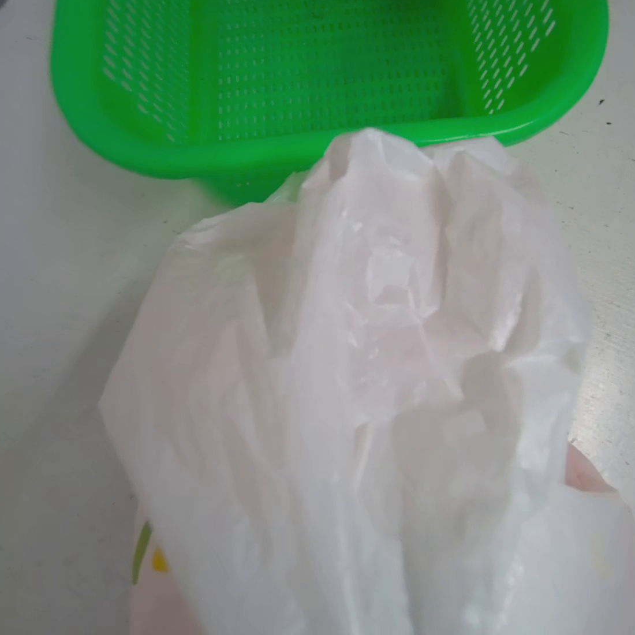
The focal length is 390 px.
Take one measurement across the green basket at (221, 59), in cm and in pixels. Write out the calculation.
True size ≈ 25.5 cm
Opposite edges: (52, 73), (595, 73)
Size in pixels = 595 − 52 = 543 px
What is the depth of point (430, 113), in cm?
27.7
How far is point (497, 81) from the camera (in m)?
0.24
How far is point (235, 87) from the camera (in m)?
0.30
